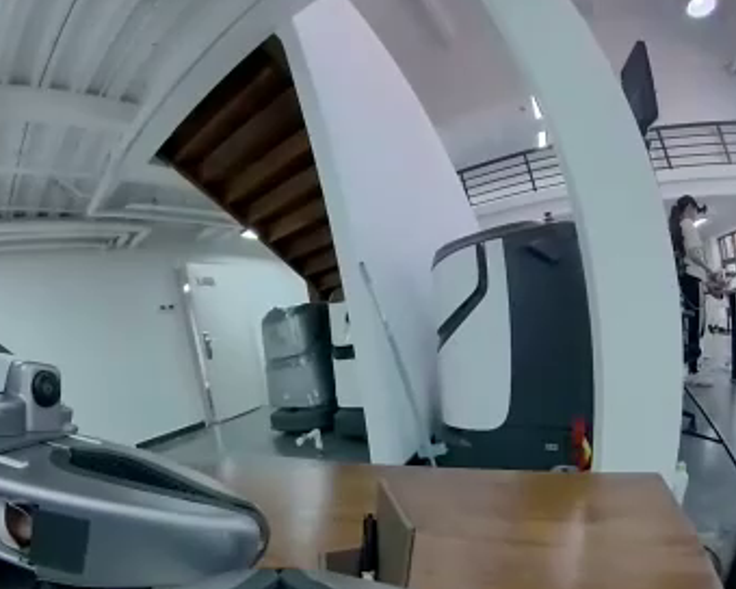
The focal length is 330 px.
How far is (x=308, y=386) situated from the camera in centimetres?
240.8

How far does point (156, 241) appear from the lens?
3344 millimetres

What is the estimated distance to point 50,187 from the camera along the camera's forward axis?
2068 millimetres

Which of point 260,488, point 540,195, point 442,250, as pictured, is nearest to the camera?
point 260,488

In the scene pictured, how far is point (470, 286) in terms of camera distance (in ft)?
4.62

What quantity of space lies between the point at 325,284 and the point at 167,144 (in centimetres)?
194.4

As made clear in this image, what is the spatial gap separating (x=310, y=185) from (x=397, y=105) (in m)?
0.88

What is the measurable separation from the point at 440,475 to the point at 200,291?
374.5cm

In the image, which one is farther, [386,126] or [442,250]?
[386,126]

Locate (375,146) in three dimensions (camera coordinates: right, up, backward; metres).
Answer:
(0.059, 0.792, -1.815)

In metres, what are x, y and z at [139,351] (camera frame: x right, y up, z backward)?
(-2.317, -0.470, -2.805)

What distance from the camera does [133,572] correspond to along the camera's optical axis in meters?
0.06

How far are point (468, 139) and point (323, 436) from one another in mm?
6490

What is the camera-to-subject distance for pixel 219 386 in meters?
3.47

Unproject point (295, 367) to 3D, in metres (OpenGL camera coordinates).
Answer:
(-0.556, -0.553, -2.474)

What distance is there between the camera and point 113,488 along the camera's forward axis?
2.69 inches

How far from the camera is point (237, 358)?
3816 mm

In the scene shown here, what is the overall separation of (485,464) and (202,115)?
2.68m

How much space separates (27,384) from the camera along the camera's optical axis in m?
0.09

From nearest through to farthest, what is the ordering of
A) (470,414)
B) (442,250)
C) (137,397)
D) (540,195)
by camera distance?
(470,414) → (442,250) → (137,397) → (540,195)

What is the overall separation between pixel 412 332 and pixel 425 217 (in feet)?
3.11

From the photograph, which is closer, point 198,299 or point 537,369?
point 537,369

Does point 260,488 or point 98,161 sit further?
point 98,161
